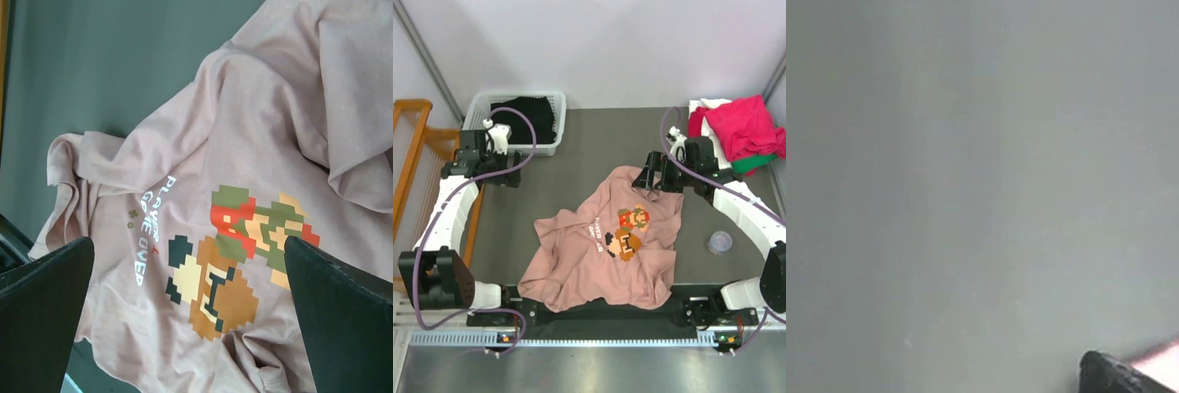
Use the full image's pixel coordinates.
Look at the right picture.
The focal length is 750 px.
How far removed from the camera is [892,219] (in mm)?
297

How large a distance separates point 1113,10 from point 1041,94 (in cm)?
4.0

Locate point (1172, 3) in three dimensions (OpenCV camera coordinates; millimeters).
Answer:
(69, -72, 306)

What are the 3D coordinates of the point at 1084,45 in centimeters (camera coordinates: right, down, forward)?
(3.7, -5.7, 30.3)

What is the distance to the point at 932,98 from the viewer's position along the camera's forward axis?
29.6cm

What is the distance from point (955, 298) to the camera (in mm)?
302

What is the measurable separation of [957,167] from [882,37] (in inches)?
2.27

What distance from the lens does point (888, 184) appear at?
0.971 feet

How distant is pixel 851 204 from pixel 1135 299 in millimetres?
120

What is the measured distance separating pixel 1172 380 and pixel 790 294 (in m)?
0.157

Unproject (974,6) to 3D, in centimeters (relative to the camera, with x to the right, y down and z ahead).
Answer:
(-0.4, -7.1, 29.6)

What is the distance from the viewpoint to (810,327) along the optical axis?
0.295 m

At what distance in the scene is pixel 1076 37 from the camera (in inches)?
11.89

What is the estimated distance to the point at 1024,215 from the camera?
11.95 inches

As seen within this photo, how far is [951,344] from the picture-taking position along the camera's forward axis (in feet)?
0.994

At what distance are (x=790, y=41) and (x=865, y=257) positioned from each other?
8.9 cm

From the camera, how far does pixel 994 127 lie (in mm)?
300

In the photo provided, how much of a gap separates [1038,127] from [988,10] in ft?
0.158
